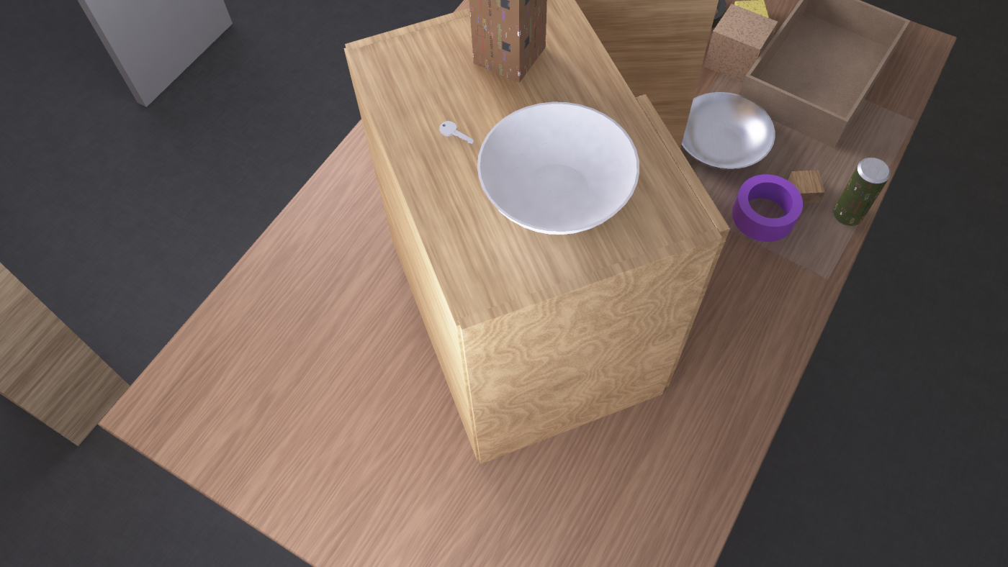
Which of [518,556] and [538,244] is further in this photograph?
[518,556]

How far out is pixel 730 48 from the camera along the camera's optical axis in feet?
5.263

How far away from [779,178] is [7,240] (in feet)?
7.167

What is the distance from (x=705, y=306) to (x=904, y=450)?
1.043 m

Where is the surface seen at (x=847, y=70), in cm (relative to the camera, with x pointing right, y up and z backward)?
(67.5, 41.8, -166.0)

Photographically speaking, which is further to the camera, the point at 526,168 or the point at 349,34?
the point at 349,34

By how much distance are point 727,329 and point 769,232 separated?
19.3 cm

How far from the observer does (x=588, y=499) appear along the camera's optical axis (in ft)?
4.130

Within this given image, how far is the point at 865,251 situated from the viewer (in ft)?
7.894

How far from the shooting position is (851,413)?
7.118 ft

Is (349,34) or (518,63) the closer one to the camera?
(518,63)

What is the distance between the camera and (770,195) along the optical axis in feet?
4.941

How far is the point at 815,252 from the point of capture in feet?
4.792

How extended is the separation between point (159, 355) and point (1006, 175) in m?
2.399

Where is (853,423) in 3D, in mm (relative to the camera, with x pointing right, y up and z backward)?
(892, -357, -2156)

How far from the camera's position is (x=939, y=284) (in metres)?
2.349

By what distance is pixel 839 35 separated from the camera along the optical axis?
1.707 metres

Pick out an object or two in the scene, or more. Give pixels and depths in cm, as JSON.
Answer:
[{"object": "box", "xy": [739, 42], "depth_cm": 158.1}, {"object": "block", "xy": [808, 185], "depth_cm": 149.2}]
